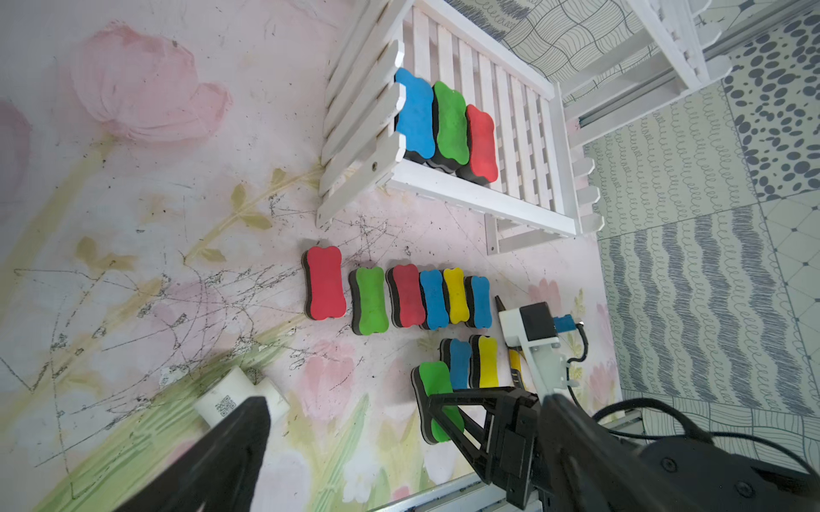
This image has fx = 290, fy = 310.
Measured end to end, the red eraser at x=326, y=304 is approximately 0.068 m.
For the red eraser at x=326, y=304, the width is 0.035 m.
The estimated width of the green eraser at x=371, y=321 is 0.036 m.
